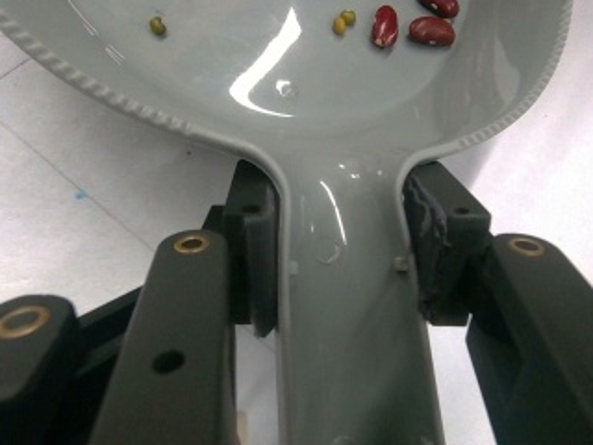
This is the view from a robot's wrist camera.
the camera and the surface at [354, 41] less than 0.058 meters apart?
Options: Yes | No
No
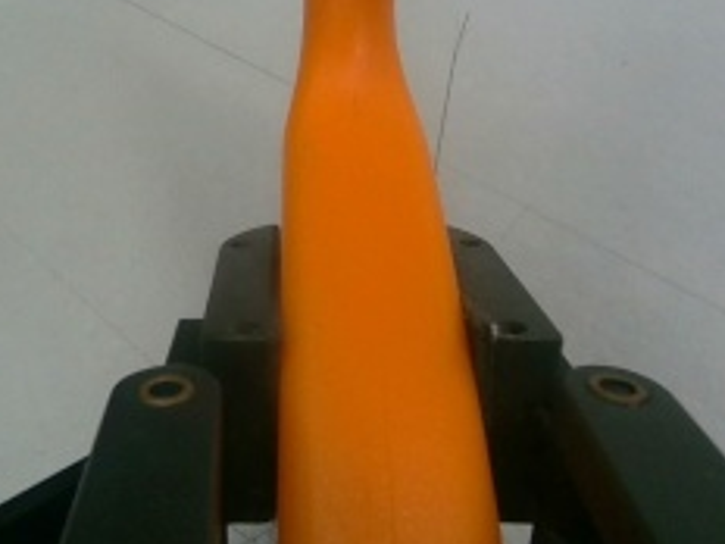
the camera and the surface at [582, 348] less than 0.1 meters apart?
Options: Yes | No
No
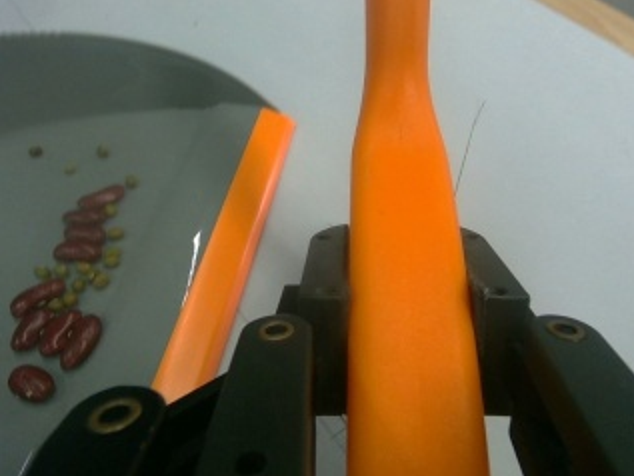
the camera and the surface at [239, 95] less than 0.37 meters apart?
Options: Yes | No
Yes
